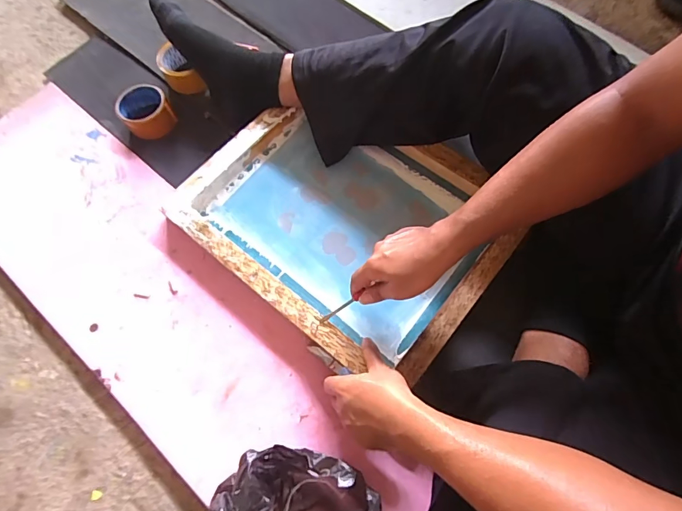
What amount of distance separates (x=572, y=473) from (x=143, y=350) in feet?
1.81

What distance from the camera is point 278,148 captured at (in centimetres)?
70.9

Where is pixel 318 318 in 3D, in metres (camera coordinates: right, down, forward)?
(-0.030, 0.087, 0.570)

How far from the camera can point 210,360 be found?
1.956 ft

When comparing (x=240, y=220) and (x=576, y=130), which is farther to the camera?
(x=240, y=220)

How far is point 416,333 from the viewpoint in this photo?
588 mm

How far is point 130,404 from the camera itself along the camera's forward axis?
1.899 feet

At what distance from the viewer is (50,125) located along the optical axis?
759mm

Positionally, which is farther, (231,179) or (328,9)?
(328,9)

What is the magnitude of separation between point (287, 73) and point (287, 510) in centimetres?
61.2

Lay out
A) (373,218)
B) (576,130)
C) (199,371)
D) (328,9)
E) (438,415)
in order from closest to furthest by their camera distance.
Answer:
(576,130)
(438,415)
(199,371)
(373,218)
(328,9)

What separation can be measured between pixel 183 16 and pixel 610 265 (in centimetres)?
72.8

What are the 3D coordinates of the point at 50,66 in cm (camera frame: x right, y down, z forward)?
(-57.2, -37.5, 83.5)

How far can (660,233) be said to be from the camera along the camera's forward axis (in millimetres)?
441

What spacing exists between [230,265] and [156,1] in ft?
1.43

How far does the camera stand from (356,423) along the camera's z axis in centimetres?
48.4

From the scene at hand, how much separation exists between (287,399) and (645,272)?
1.588ft

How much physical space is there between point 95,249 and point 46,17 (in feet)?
1.83

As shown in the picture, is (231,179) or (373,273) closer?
(373,273)

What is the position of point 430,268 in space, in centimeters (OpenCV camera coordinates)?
(10.5, 1.4, 46.8)

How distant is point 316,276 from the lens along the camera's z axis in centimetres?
62.7

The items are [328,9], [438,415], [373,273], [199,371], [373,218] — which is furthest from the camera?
[328,9]

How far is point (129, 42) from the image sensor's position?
817mm
